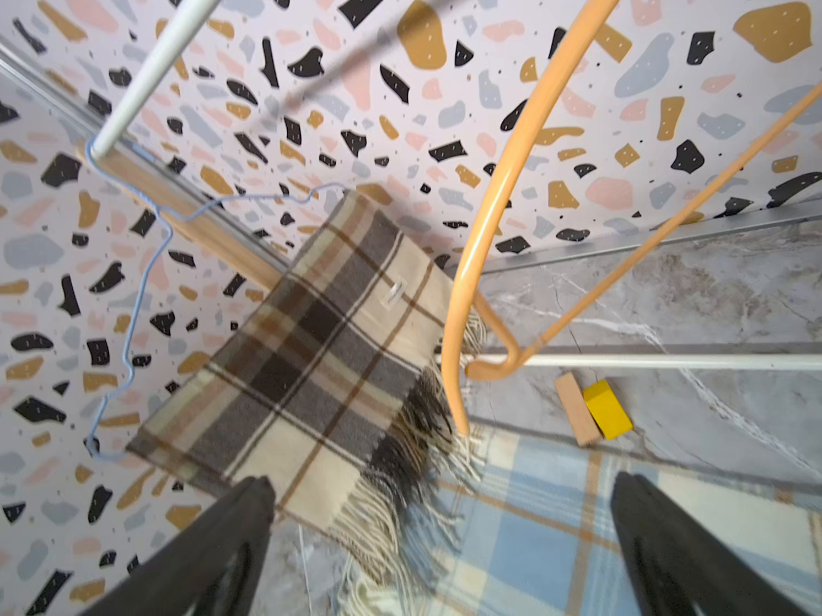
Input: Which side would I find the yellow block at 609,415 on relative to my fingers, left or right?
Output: right
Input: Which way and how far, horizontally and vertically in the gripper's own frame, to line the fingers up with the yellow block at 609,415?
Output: 16.7cm right; 19.7cm down
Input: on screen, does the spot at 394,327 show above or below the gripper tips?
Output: above
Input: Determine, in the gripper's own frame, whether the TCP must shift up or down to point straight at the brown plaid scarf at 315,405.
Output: down
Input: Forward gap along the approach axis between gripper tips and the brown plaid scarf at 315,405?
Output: around 29.5cm
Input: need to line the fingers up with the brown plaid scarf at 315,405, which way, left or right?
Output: left
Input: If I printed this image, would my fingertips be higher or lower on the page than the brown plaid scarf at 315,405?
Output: lower
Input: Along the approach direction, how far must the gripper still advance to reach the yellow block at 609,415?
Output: around 22.5cm
